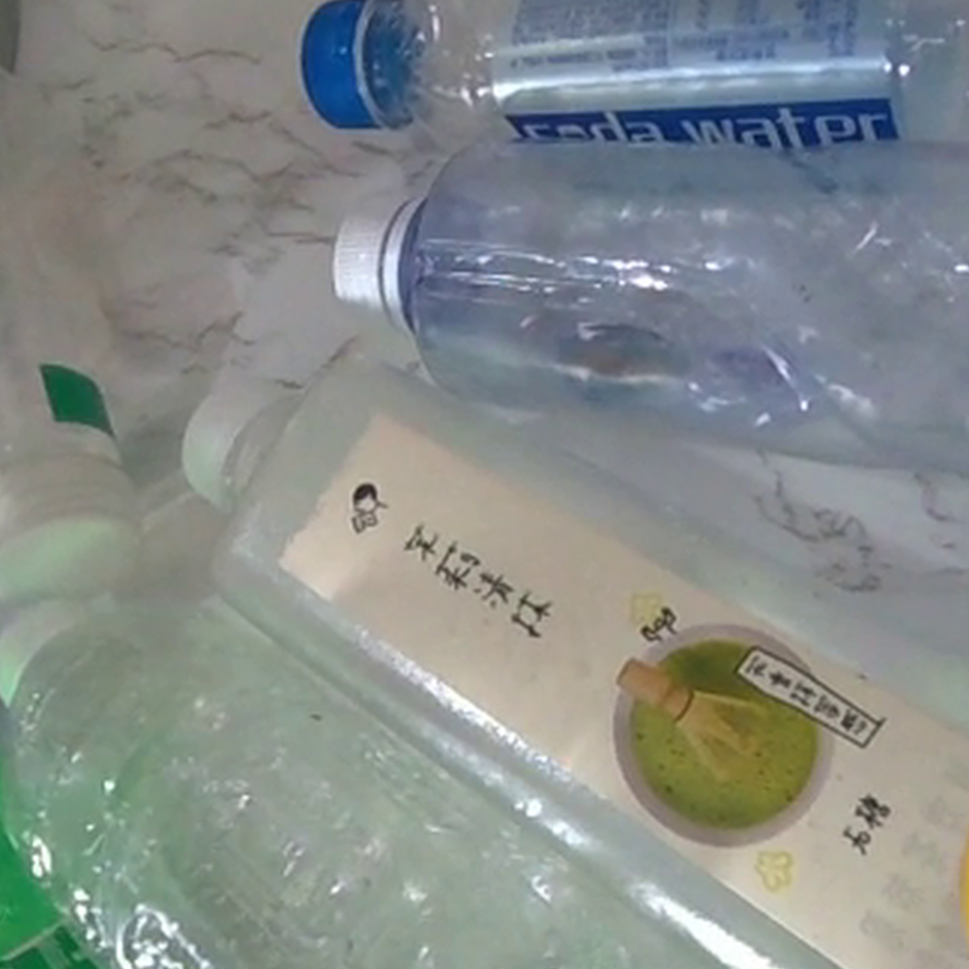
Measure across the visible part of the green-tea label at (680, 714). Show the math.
True span ≈ 3.2 cm
Endpoints: (618, 803), (751, 615)
Span in pixels = √((751 - 618)² + (803 - 615)²) = 230 px
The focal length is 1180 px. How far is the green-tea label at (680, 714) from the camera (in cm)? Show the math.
Depth = focal length · true span / span in pixels = 1180 · 3.2 / 230 = 16.4 cm
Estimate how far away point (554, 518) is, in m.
0.186
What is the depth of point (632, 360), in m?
0.203
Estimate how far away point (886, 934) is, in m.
0.142
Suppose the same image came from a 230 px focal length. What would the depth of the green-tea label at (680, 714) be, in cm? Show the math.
Depth = focal length · true span / span in pixels = 230 · 3.2 / 230 = 3.2 cm
